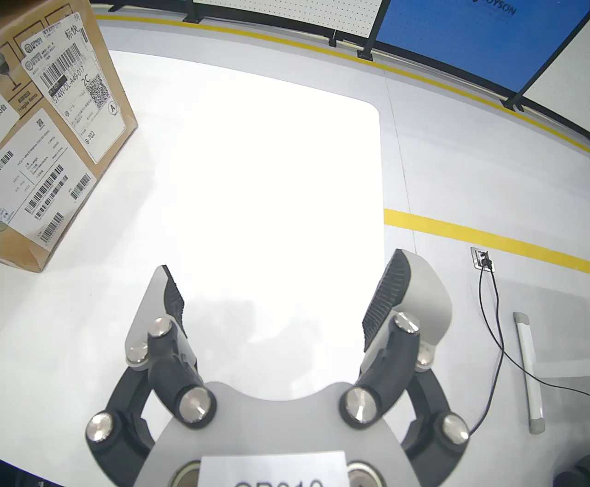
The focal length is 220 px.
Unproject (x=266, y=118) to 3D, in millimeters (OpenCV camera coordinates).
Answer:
(-40, -205, 352)

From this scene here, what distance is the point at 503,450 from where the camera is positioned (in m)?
0.690

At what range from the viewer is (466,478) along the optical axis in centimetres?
64.2

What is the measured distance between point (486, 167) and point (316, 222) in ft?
6.064

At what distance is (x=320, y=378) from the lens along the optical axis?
0.686 feet

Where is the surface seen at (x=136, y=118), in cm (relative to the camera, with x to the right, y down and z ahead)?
(-21.6, -17.8, 29.6)

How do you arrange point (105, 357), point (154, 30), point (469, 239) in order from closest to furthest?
1. point (105, 357)
2. point (469, 239)
3. point (154, 30)

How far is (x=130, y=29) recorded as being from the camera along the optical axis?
156.9 cm

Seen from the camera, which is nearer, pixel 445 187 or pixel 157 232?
pixel 157 232

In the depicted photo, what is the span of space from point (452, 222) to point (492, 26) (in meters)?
1.823

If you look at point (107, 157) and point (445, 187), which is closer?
point (107, 157)

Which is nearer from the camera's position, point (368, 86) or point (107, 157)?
point (107, 157)

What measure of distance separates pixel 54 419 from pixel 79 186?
0.736 feet

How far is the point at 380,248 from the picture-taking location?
0.279 metres

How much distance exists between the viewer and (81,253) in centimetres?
22.6

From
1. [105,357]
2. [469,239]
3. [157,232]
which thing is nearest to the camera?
[105,357]

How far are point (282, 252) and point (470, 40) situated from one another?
2676mm

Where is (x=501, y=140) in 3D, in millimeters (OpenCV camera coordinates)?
(1696, -851, 1649)

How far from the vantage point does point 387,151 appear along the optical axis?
1346 mm

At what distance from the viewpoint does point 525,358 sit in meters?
0.837

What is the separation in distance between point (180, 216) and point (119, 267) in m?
0.082

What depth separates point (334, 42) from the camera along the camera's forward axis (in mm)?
1861

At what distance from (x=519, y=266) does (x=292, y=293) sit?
57.53 inches
